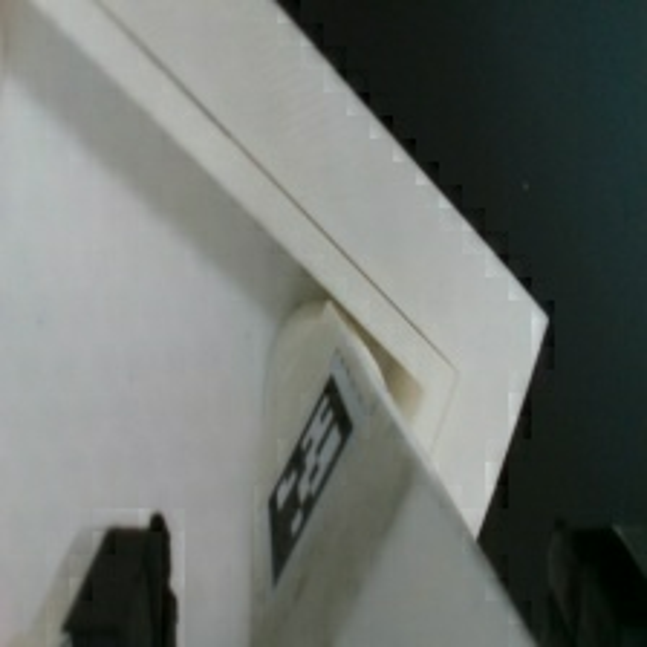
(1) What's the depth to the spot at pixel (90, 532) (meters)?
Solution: 0.136
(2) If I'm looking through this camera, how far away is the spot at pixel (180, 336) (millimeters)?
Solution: 134
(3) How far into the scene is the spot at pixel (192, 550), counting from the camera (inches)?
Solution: 5.6
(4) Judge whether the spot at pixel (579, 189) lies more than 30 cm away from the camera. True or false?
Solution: false
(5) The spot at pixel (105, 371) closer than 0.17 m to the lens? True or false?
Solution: true
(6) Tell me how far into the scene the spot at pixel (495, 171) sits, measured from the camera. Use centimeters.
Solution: 15.0
